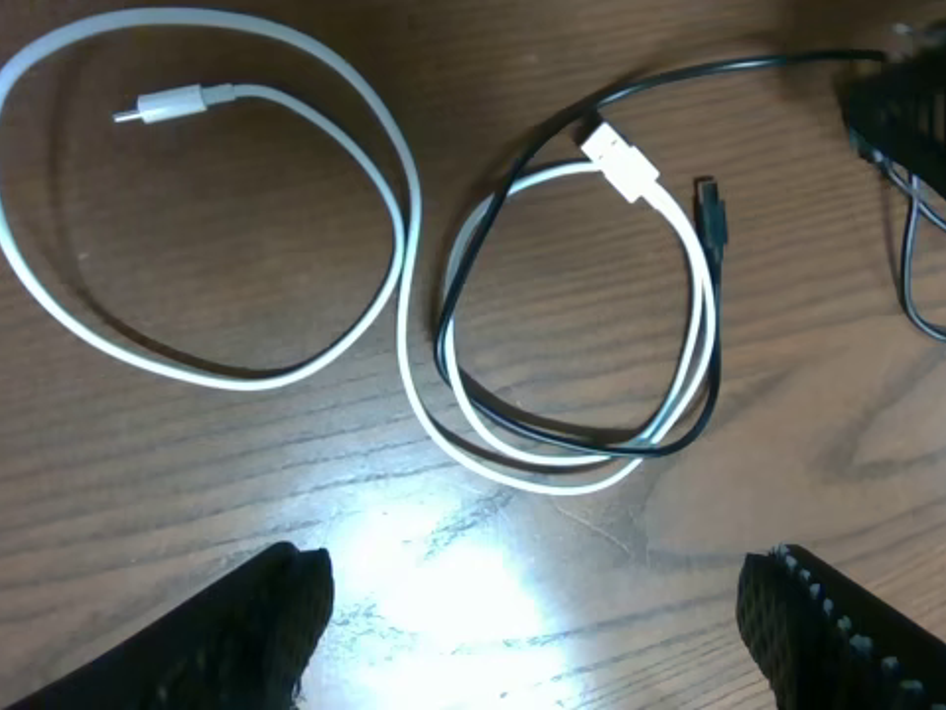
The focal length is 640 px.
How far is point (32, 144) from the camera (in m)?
0.171
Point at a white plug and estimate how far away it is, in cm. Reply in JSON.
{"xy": [182, 101], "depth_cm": 17.8}
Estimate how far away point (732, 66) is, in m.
0.222
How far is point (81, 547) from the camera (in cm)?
18.7
